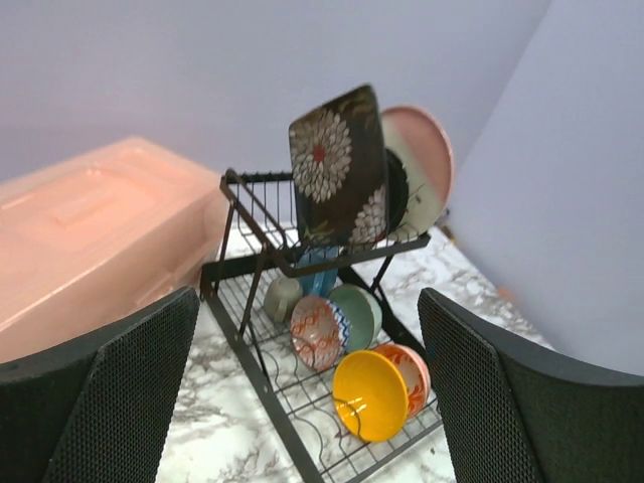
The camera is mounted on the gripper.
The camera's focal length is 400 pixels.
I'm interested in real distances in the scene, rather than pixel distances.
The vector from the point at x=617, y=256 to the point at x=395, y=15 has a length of 0.649 metres.
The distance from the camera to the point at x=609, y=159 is 0.790 metres.
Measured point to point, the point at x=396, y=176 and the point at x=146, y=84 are 0.446 metres apart.
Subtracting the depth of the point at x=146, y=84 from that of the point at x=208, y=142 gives 0.110 metres.
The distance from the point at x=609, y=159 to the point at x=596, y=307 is 0.307 metres.
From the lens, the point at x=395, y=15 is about 0.750 metres away.
